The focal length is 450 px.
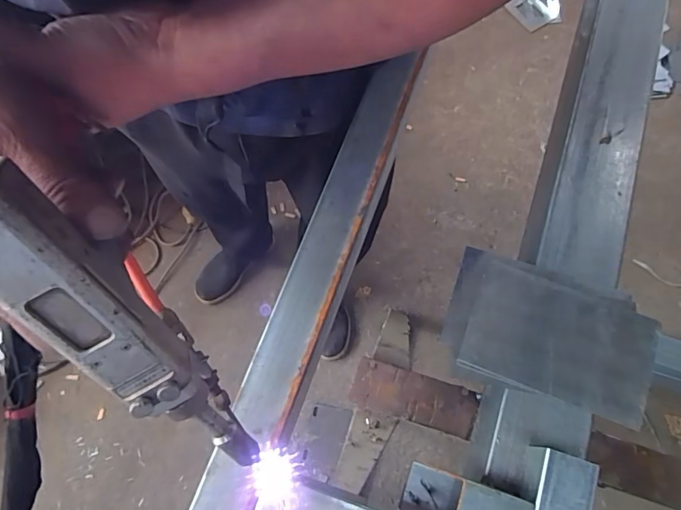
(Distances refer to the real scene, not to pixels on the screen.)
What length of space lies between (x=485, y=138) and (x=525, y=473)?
1233 mm

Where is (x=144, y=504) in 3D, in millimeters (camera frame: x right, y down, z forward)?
(-468, 602, 1066)

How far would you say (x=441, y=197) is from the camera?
132.9 centimetres

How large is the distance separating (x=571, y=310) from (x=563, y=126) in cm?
22.0

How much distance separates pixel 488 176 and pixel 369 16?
45.38 inches

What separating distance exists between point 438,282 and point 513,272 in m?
0.842

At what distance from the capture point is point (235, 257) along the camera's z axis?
3.854 feet

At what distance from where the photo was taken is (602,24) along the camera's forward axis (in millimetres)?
507

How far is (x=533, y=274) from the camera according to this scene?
39.7cm

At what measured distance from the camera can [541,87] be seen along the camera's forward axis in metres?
1.460

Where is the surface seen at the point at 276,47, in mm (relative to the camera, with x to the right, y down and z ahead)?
(-38, -127, 288)

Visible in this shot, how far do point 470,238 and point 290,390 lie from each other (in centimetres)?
104.1

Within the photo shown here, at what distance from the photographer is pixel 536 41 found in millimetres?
1541

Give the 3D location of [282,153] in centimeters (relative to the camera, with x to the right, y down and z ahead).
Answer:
(-7.3, -13.1, 60.0)

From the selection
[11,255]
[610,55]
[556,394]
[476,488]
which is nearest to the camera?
[11,255]

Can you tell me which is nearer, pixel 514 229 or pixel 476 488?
pixel 476 488

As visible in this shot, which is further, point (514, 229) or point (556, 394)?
point (514, 229)

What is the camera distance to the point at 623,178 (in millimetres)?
440

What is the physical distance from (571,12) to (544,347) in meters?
1.556

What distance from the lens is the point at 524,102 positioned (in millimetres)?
1439

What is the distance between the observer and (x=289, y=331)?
14.28 inches

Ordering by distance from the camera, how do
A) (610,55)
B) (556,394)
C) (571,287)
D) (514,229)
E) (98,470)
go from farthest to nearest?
(514,229)
(98,470)
(610,55)
(571,287)
(556,394)
